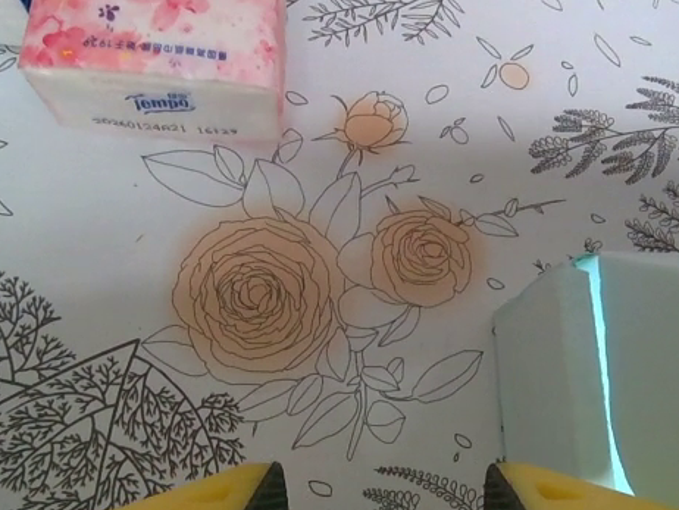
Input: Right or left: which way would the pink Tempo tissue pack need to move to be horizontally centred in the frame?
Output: right
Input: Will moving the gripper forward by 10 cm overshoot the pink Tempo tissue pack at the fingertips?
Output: Yes.
